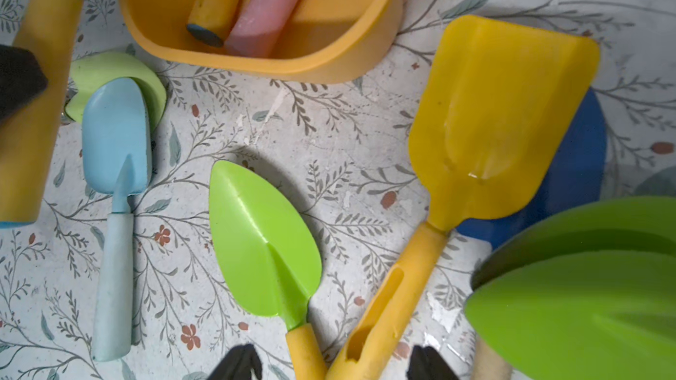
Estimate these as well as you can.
(1) For the yellow shovel near (510, 77) to have a smaller x coordinate than the pink handle near (267, 12), which way must the x-axis increase across the image: left or right?
Solution: left
(2) As the camera sees it, on which side, right or left, is the pink handle near (267, 12) free to be touched without a sideways swipe also catching the yellow shovel near (510, 77)?
Solution: left
